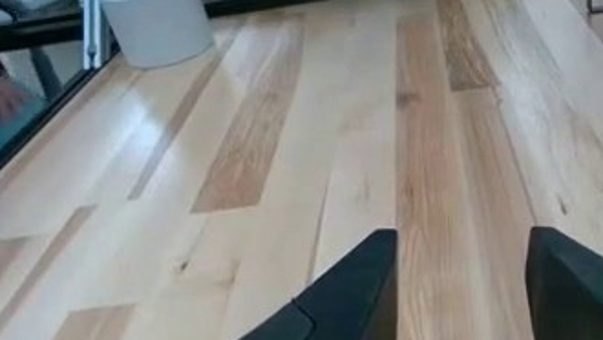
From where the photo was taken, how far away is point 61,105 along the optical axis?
0.616 meters

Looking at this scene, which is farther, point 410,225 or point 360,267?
point 410,225

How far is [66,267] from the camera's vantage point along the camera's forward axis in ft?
1.265

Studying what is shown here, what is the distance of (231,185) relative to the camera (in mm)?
416

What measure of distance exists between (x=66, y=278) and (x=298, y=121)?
0.631ft

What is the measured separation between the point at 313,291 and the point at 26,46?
85.6 cm

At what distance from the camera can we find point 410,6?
63.2cm

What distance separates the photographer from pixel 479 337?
25.9 cm

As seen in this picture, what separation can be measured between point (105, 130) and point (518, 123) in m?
0.347

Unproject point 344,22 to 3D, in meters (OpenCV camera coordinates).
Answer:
(0.048, -0.158, 0.633)

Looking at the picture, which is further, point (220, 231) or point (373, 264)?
point (220, 231)

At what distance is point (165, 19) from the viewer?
2.048 feet

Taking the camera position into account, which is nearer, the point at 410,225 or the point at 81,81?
the point at 410,225

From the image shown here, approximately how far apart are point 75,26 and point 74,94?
0.210 meters

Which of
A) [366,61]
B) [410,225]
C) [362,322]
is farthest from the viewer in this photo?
[366,61]

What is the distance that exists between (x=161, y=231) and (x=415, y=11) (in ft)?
1.212

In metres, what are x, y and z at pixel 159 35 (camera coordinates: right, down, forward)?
(-0.140, -0.137, 0.630)

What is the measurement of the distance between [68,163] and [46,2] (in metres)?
0.444

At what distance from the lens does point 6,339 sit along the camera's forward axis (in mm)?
345

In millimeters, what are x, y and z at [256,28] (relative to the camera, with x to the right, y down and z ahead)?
(-48, -160, 685)

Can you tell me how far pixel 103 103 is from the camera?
59.3cm

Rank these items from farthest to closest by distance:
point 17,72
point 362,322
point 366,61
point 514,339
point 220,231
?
1. point 17,72
2. point 366,61
3. point 220,231
4. point 514,339
5. point 362,322

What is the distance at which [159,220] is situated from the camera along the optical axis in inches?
15.89
